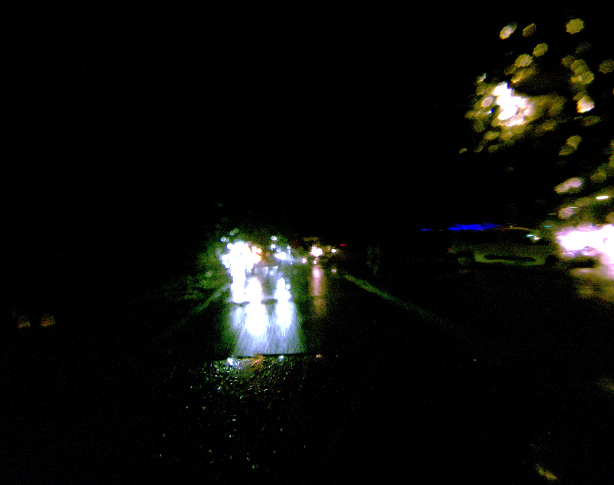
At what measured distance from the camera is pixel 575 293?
5.81 metres

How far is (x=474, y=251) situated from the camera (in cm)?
1002

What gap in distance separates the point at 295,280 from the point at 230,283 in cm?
281

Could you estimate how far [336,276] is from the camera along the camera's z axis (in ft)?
32.5

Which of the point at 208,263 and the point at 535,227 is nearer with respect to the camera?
the point at 208,263

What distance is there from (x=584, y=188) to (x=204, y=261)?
117 feet

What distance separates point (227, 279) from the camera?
9.58 m

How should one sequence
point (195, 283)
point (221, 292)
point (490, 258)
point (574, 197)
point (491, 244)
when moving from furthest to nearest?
point (574, 197) > point (491, 244) > point (490, 258) > point (195, 283) > point (221, 292)

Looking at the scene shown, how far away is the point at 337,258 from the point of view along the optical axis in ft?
62.6

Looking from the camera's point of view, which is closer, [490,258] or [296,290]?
[296,290]

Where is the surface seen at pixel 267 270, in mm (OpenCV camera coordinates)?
(-2174, 1359, 11628)

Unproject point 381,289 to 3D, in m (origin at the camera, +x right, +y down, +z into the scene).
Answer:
(2.28, 1.39, 6.73)

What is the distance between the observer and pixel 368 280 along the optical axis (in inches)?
319

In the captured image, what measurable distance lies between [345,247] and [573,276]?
99.9 feet

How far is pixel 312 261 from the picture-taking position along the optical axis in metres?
14.7

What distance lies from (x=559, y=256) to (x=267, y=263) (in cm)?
1235

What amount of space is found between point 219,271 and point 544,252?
14.9 m

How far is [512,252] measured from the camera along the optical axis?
29.5ft

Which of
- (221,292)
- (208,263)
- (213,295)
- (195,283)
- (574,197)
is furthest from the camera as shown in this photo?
(574,197)

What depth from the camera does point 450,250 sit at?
10.9 meters

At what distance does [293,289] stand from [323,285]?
4.08 ft

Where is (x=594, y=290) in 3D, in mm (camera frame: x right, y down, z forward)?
(8144, 1308, 6132)

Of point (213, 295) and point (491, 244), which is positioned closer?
point (213, 295)
